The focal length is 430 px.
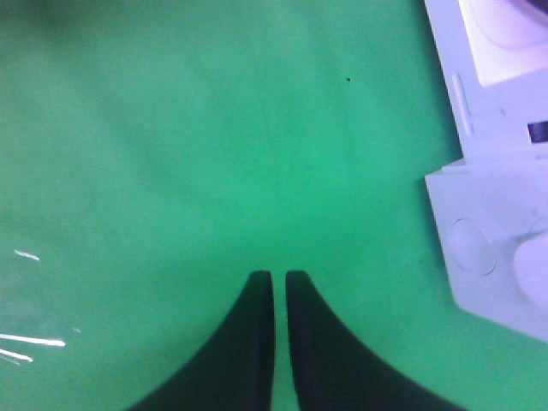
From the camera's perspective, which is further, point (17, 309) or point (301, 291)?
point (17, 309)

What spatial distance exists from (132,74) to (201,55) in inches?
1.59

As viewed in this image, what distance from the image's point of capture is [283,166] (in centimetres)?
26.6

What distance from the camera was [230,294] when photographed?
253mm

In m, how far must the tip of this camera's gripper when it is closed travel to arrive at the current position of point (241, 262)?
0.14

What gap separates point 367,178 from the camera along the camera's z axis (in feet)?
0.95

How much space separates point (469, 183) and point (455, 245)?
0.04 meters

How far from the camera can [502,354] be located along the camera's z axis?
33.7 centimetres

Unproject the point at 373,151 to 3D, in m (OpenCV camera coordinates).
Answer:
(0.067, -0.026, 0.291)

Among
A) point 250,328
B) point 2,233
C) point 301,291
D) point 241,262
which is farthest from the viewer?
point 241,262

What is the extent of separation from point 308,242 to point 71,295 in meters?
0.14

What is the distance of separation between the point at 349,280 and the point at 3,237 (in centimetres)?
20.1

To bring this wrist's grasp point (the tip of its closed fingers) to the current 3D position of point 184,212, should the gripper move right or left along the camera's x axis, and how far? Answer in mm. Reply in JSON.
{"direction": "left", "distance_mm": 51}

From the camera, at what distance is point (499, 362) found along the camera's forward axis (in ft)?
1.10

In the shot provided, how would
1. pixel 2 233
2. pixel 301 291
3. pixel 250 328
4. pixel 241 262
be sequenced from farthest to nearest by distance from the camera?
pixel 241 262 > pixel 2 233 > pixel 301 291 > pixel 250 328

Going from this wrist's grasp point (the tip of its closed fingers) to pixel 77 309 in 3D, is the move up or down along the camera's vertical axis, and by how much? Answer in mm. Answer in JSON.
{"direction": "down", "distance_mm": 31}

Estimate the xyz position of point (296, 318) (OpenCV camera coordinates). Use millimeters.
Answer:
(5, 28, 93)

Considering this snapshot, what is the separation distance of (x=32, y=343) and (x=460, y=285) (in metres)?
0.24

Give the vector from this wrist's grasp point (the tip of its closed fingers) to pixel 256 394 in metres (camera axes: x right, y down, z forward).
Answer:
(-0.003, 0.000, -0.054)

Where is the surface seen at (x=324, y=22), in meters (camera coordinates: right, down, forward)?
(0.031, -0.107, 0.274)

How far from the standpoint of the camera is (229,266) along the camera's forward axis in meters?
0.25

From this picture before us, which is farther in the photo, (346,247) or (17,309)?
(346,247)

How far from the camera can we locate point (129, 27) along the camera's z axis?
0.760 ft

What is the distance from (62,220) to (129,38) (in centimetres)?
10.2

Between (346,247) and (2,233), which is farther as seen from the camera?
(346,247)

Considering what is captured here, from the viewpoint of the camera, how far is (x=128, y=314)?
0.23m

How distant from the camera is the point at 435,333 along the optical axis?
31.4 centimetres
